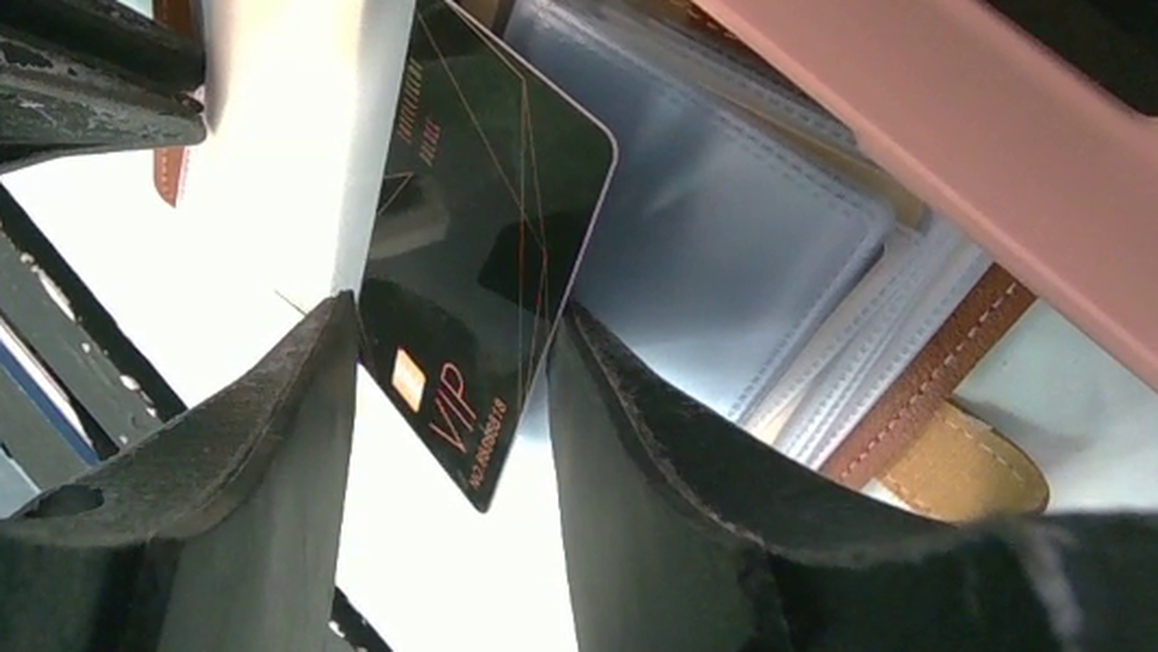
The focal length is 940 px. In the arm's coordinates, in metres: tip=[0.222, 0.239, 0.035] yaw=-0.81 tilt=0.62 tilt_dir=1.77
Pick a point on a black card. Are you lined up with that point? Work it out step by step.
Black card: at (502, 155)
Going straight down, the gripper lands at: (454, 312)
Error right in the image ≈ 0.006 m
Error up in the image ≈ 0.030 m
Image right, in the arm's axes = (cos(yaw), sin(yaw)) = (cos(-0.81), sin(-0.81)) = (0.689, -0.724)
Image up, in the arm's axes = (-sin(yaw), cos(yaw)) = (0.724, 0.689)
Move = error right · image right + error up · image up = 0.006 · (0.689, -0.724) + 0.030 · (0.724, 0.689) = (0.026, 0.016) m
New position = tip + move = (0.222, 0.239) + (0.026, 0.016) = (0.248, 0.255) m
Distance to move = √(0.026² + 0.016²) = 0.031 m
Lined up (within 0.02 m)? 0.031 ≥ 0.02, so no
